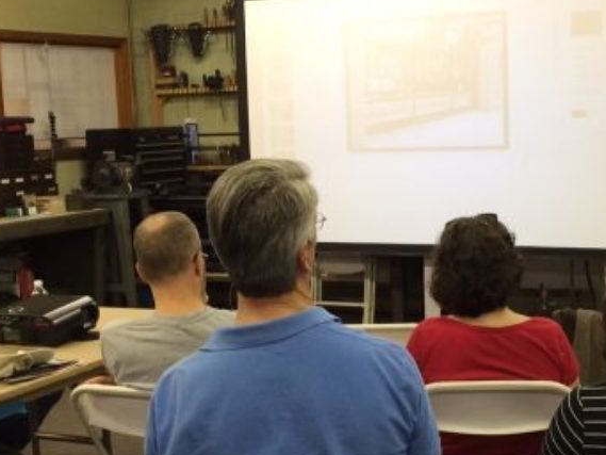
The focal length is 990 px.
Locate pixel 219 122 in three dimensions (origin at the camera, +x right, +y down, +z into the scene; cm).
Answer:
(-63, -79, 770)

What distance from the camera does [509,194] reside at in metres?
5.24

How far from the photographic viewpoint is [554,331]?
2.42m

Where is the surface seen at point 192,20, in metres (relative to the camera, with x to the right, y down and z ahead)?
(-0.83, -1.55, 7.72)

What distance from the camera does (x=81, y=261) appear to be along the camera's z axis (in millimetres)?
6816

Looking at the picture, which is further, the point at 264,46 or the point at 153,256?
the point at 264,46

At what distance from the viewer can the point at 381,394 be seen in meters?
1.58

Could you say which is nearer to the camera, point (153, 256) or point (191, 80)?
point (153, 256)

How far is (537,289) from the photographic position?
223 inches

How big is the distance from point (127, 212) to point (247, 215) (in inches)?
204

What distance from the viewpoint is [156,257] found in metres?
2.52

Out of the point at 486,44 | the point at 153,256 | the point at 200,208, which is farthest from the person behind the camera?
the point at 200,208

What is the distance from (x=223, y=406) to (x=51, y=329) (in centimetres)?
160

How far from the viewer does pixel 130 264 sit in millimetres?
6712

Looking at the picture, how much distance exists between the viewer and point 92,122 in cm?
770

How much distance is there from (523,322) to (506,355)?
11 cm

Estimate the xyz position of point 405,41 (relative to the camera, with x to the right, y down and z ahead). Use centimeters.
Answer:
(56, -100, 542)

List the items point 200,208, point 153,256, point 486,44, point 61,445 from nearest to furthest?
point 153,256 < point 61,445 < point 486,44 < point 200,208

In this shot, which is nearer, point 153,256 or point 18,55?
point 153,256

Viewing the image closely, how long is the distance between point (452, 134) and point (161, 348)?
3210 millimetres

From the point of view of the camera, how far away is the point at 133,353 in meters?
2.49

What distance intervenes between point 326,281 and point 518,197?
1435 mm

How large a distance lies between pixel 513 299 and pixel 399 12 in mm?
2967
